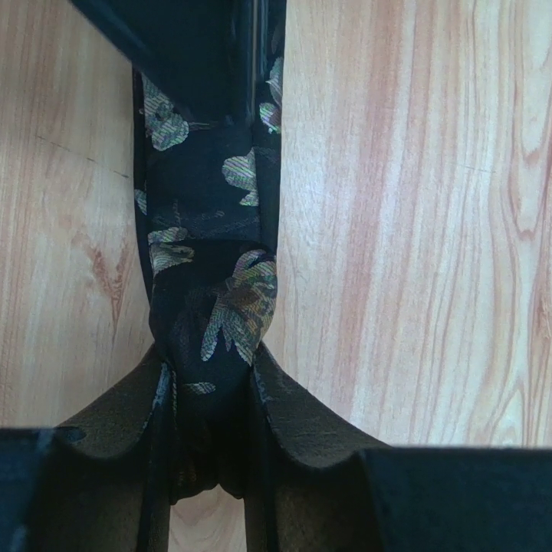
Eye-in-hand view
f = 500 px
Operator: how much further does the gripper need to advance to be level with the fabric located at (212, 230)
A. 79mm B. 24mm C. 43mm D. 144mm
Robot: B
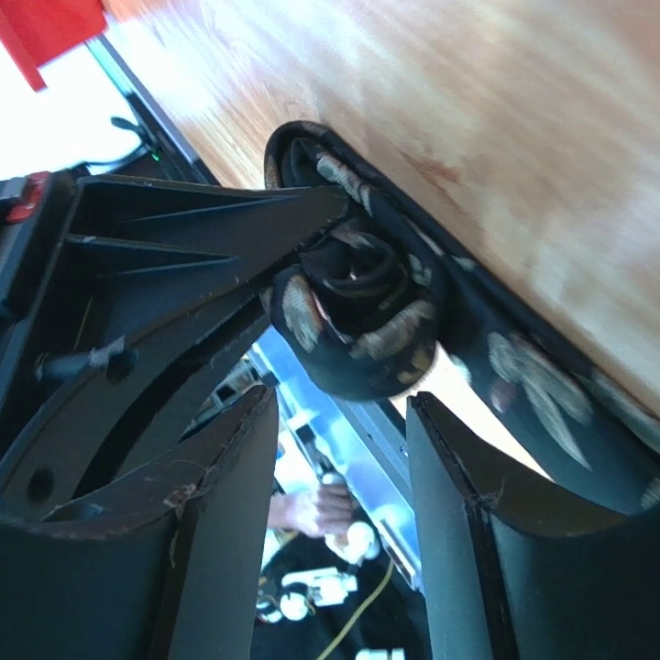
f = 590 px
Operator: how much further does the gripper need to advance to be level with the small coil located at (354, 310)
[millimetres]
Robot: 20mm
